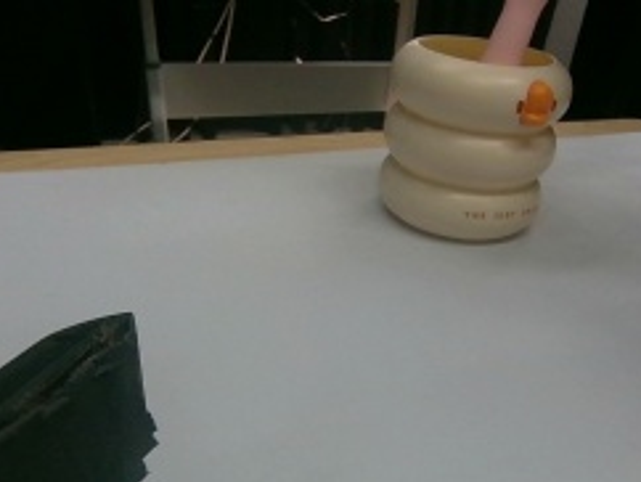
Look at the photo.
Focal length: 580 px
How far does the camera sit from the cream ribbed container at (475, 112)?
About 29.6 cm from the camera.
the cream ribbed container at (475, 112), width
Somewhere near 9.4 cm.
